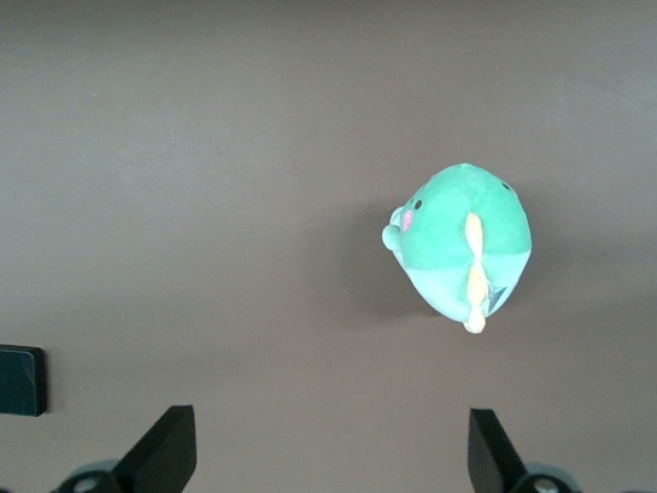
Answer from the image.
how far r the fingers from the green plush dinosaur at (458, 239)
(in centimetres) A rough figure will do. Leave out the unit.
Answer: 21
